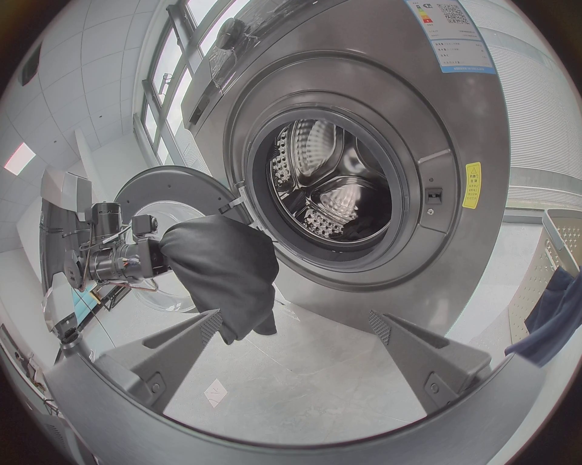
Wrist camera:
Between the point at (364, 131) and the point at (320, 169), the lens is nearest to the point at (364, 131).
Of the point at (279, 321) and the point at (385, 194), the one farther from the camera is the point at (279, 321).
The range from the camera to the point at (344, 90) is 141 millimetres.
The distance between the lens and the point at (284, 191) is 614 millimetres.
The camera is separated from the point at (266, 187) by 380 millimetres.
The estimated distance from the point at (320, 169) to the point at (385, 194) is 239 millimetres.
